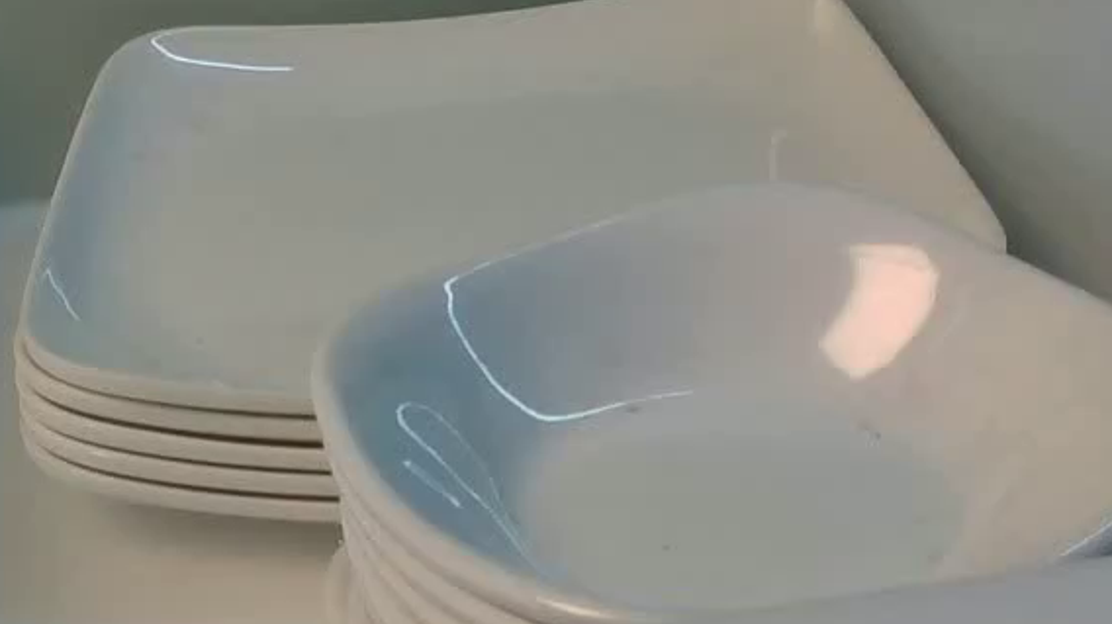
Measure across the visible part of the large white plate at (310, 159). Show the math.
True size ≈ 22.7 cm
Opposite edges: (42, 241), (948, 148)
Apparent size = √((948 - 42)² + (241 - 148)²) = 911 px
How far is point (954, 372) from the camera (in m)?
0.29
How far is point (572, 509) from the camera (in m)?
0.29
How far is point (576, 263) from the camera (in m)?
0.32
